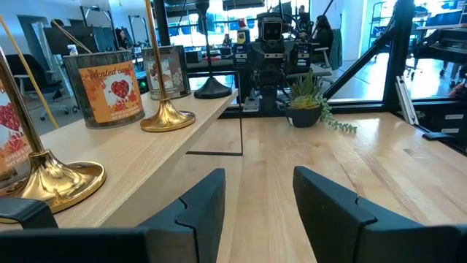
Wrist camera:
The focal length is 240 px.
Q: Still short of the gold candle stick holder near <169, 120> after the jaws advance 28 cm straight ahead? Format: JSON
A: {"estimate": false}
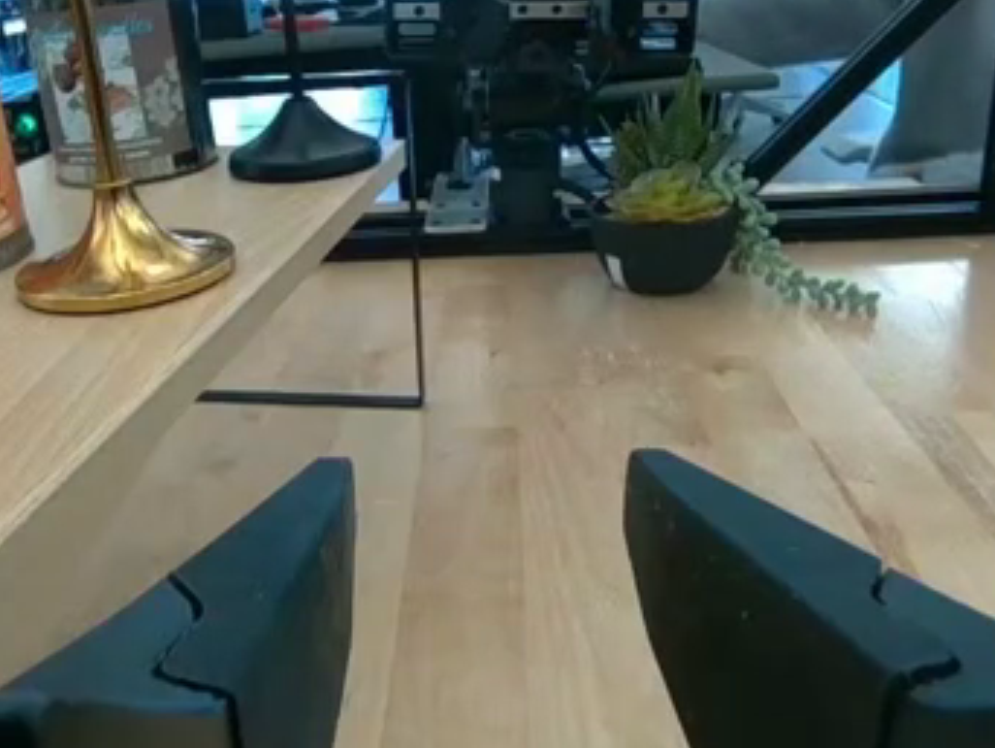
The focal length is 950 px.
Q: Still short of the gold candle stick holder near <138, 266> after the jaws advance 40 cm straight ahead? Format: JSON
A: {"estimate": false}
